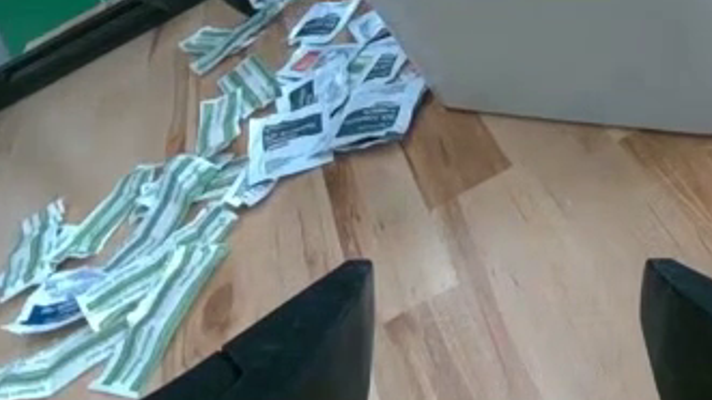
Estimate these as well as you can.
Looking down the gripper's axis, the fingertips are behind the green-and-white strip packet seen at (31, 265) by 279 millimeters.
The lateral shift required before the jaws line up with the green-and-white strip packet seen at (31, 265) is 269 millimeters to the left.
